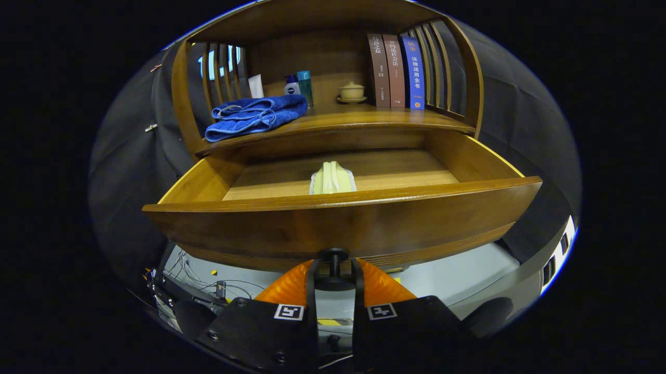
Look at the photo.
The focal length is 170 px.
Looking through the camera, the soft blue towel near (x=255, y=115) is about 244 mm away.
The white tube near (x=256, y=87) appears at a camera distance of 358 mm.
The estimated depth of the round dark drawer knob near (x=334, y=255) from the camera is 135 mm.
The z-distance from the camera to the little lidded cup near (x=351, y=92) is 382 mm.
